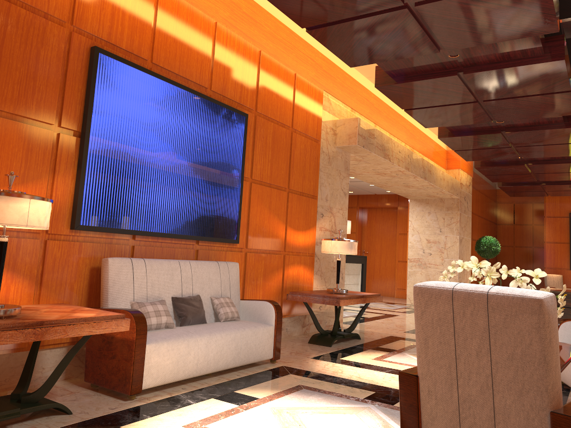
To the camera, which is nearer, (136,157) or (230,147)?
(136,157)

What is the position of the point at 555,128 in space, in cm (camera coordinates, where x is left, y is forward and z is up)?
(-427, 783, 104)

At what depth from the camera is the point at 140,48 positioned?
14.2ft

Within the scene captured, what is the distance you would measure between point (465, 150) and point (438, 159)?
246cm

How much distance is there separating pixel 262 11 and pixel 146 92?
7.49 feet

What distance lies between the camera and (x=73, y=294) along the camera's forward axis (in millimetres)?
3763

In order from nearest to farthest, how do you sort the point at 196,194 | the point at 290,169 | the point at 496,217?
the point at 196,194, the point at 290,169, the point at 496,217

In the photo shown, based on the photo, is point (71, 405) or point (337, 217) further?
point (337, 217)

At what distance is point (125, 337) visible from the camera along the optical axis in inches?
133

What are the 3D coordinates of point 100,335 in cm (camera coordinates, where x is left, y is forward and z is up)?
(132, 352, -101)

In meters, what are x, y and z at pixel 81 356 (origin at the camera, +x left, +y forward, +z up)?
(1.59, 3.86, -1.27)

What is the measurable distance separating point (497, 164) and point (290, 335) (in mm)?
6977

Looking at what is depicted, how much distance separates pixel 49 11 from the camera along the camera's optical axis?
3.63 m

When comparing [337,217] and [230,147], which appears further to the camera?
[337,217]

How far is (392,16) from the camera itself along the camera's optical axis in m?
4.57

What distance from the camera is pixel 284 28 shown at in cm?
636

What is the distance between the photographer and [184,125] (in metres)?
4.71

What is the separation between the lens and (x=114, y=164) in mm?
4032

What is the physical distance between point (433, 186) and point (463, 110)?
392 centimetres

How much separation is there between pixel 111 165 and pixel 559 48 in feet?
15.5

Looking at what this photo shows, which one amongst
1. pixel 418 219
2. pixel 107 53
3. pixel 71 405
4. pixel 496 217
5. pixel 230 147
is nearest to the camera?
pixel 71 405

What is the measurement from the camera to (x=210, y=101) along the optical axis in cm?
503

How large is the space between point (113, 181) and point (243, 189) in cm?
179
